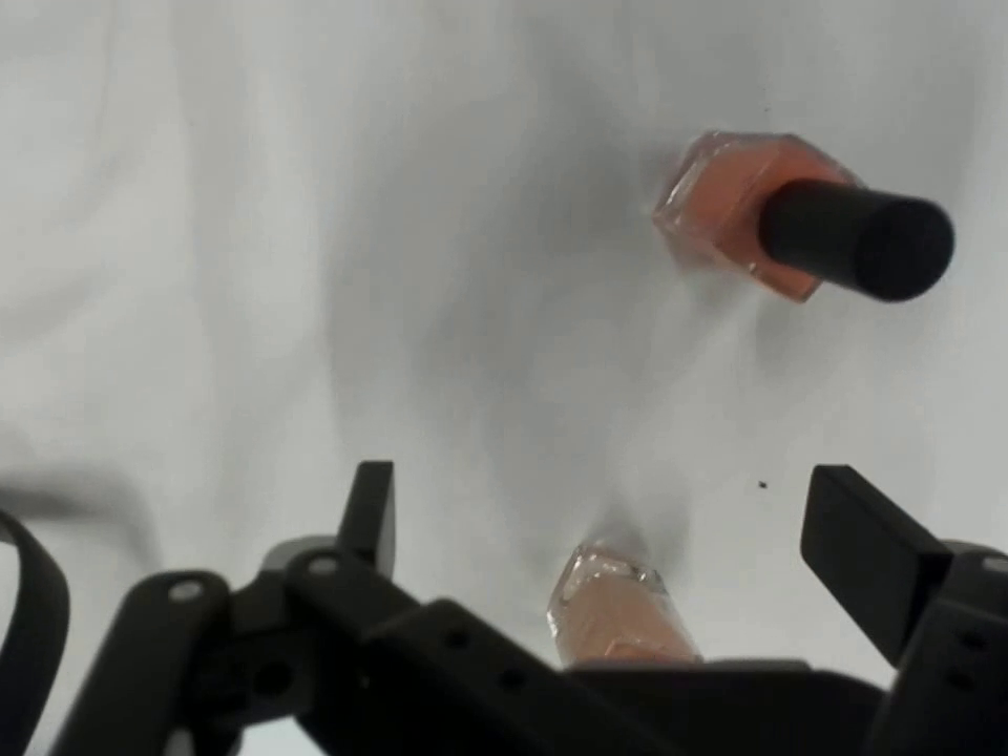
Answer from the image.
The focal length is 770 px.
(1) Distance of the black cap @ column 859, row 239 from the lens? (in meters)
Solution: Roughly 0.127 meters
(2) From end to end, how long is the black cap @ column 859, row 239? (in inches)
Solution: Roughly 1.5 inches
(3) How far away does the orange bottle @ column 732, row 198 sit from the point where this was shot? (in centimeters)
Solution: Roughly 16.4 centimeters
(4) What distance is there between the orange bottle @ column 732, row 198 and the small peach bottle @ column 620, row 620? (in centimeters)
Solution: Roughly 11.0 centimeters
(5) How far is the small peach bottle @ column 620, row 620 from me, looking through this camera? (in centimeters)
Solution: Roughly 20.3 centimeters
